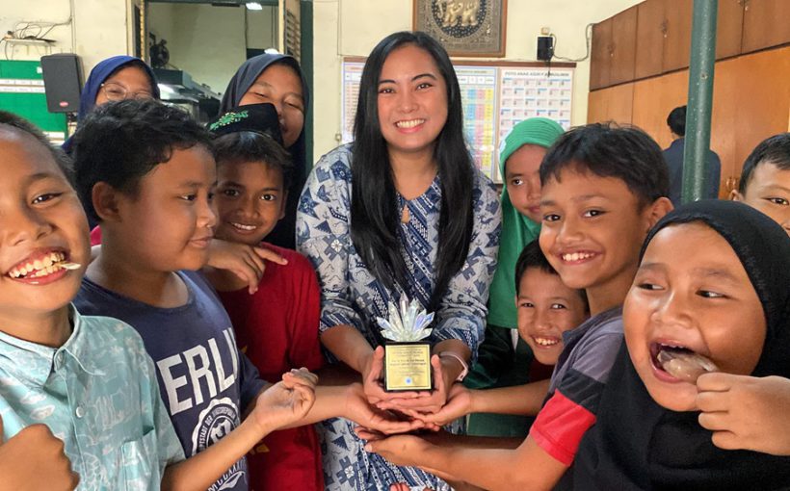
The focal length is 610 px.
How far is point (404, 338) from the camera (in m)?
1.500
